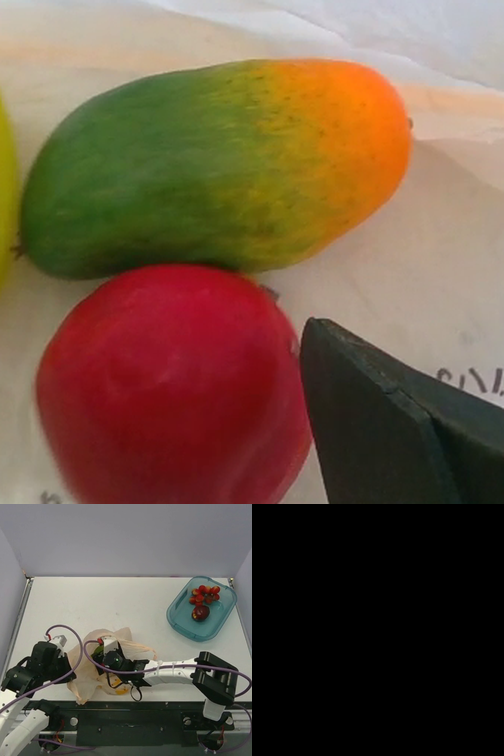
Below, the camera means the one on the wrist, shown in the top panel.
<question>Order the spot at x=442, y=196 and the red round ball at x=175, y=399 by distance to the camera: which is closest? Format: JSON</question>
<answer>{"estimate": "red round ball at x=175, y=399"}</answer>
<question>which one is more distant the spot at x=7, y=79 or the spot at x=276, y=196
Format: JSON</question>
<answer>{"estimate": "spot at x=7, y=79"}</answer>
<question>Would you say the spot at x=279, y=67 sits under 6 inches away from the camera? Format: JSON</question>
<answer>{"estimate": false}</answer>
